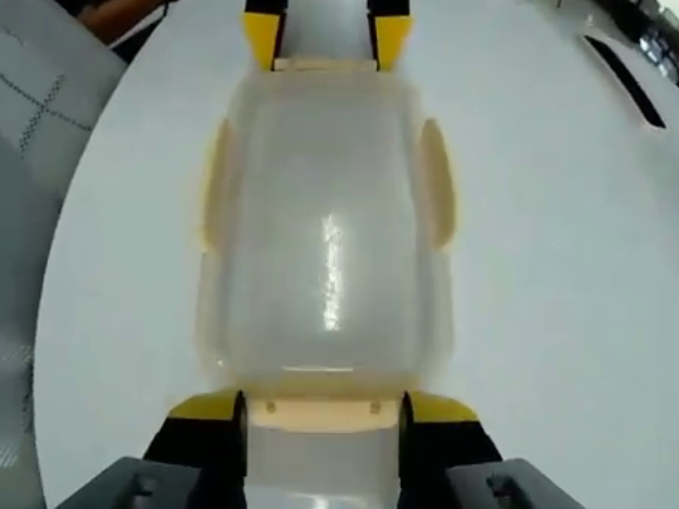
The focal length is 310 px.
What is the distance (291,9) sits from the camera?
222 millimetres

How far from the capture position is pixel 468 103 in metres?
0.19

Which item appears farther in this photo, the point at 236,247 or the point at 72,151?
the point at 72,151

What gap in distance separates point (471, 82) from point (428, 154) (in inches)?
4.07

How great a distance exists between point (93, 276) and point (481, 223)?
0.737 feet

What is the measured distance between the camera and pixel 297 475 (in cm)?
11.9

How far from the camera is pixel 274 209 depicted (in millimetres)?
136

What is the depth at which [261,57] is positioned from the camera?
0.496ft

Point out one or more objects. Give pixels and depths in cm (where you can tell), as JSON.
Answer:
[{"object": "container", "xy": [326, 250], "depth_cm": 13.2}, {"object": "side latches", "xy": [435, 182]}]

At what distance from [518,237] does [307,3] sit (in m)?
0.27

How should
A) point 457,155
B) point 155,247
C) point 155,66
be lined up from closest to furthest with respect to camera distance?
point 155,247 < point 457,155 < point 155,66

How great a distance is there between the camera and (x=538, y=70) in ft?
0.69

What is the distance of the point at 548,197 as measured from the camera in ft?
0.55

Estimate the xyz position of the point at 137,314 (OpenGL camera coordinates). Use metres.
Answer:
(-0.105, -0.032, -0.139)

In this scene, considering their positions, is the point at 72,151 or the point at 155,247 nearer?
the point at 155,247

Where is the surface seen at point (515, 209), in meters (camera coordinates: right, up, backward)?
(0.104, 0.026, -0.163)

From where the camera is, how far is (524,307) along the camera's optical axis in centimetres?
14.6

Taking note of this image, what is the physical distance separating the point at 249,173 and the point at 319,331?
79mm
